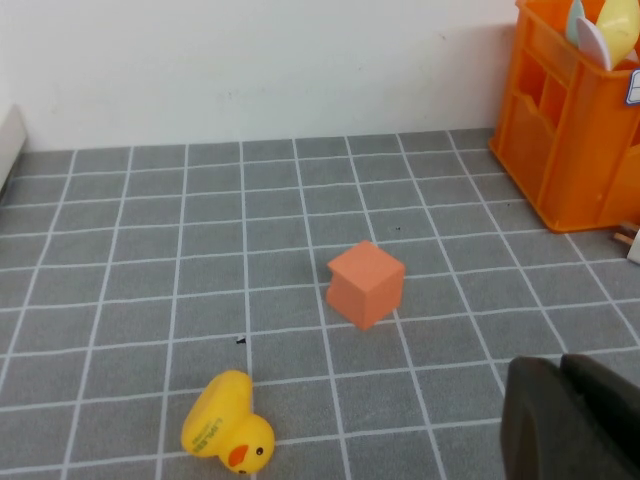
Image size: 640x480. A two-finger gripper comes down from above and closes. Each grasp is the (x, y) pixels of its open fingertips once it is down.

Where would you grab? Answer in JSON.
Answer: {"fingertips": [[320, 278], [411, 310]]}

